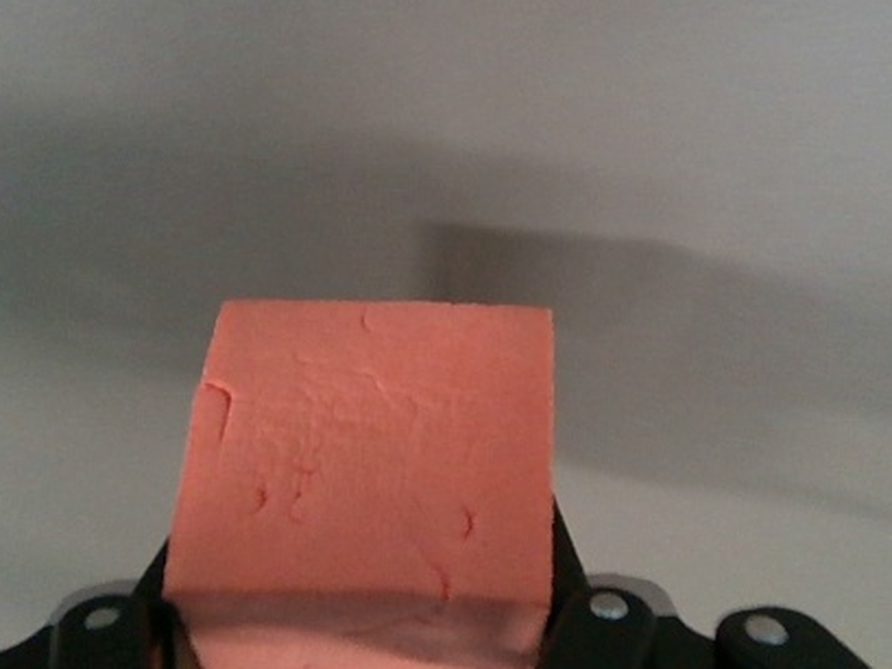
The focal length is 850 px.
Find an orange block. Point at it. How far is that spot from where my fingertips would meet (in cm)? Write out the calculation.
Where the fingertips would meet: at (375, 528), depth ≈ 16.4 cm
Orange block: at (360, 572), depth ≈ 12.8 cm
Forward = object depth − fingertip depth = 12.8 − 16.4 = -3.6 cm
Right of the fingertips ≈ 0.0 cm
Down from the fingertips ≈ -0.6 cm
Straight-line distance = √(forward² + right² + down²) = √((-3.6)² + 0.0² + (-0.6)²) = 3.6 cm
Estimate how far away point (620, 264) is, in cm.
20.1
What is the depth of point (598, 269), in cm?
20.3
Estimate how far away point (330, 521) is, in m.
0.134
